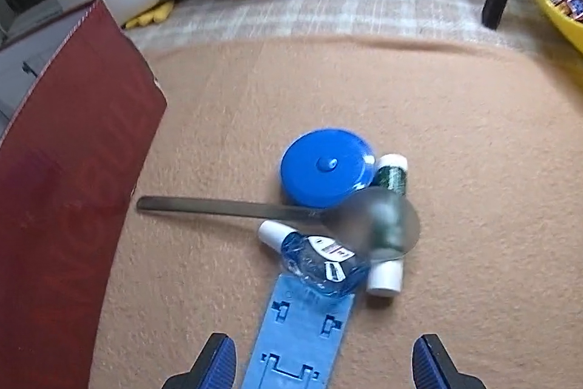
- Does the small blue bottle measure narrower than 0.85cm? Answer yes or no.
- no
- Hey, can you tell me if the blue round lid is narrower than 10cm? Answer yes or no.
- yes
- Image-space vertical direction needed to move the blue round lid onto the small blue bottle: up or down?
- down
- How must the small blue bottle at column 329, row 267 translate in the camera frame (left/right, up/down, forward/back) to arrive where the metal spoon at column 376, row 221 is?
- right 2.2cm, up 2.1cm, forward 0.8cm
